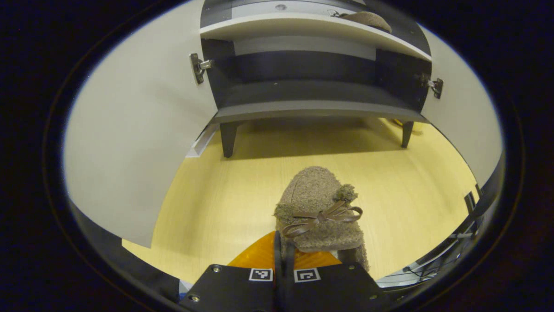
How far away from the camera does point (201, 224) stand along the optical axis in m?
0.214

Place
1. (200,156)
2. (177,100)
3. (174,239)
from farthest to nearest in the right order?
1. (200,156)
2. (174,239)
3. (177,100)

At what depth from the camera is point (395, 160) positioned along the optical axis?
0.920 ft

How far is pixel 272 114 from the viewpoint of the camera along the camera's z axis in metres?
0.226

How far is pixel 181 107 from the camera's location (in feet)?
0.417

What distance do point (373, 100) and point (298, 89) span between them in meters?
0.174

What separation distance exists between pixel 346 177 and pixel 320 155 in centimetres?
8.2

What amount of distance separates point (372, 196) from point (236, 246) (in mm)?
260

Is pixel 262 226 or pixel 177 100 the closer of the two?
pixel 177 100

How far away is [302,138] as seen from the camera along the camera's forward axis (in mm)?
366

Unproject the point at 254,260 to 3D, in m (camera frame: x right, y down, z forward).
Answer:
(-0.014, 0.072, 0.068)

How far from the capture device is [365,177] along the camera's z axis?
0.852 feet

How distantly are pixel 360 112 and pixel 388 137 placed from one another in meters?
0.235

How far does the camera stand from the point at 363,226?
0.185 m

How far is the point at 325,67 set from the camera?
1.205 feet

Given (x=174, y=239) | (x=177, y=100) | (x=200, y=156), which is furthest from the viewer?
(x=200, y=156)

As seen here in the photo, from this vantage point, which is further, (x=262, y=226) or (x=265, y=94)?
(x=265, y=94)

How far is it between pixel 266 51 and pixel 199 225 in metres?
0.530

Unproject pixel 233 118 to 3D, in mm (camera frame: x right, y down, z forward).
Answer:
(-70, -69, 225)

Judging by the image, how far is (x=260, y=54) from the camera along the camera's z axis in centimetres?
34.7

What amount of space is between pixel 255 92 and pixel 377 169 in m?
0.340

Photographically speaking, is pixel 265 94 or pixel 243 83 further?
pixel 243 83

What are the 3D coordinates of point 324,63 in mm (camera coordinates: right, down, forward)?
(146, -331, 359)
